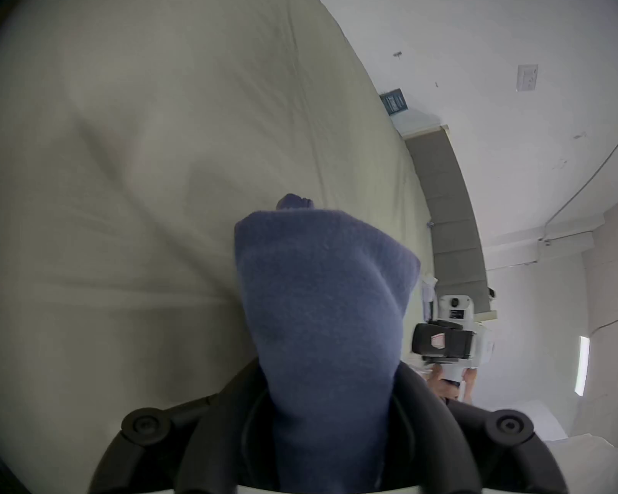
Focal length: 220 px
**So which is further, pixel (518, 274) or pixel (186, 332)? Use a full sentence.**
Of pixel (518, 274) and pixel (186, 332), the more distant from the viewpoint is pixel (518, 274).

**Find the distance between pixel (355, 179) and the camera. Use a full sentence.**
The distance from the camera to pixel (355, 179) comes out to 352 millimeters.

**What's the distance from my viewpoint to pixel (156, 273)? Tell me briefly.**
The image puts pixel (156, 273) at a depth of 94 millimeters.

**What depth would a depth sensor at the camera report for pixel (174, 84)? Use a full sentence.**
The distance from the camera to pixel (174, 84) comes out to 102 millimeters.

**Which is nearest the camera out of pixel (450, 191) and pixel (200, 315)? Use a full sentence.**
Out of pixel (450, 191) and pixel (200, 315), closest to the camera is pixel (200, 315).

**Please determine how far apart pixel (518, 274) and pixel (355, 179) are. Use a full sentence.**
Measured in 3D, the distance from pixel (518, 274) to pixel (355, 179) is 3391 millimeters.

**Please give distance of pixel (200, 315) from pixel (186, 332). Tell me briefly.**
The straight-line distance between pixel (200, 315) and pixel (186, 332) is 13 millimeters.

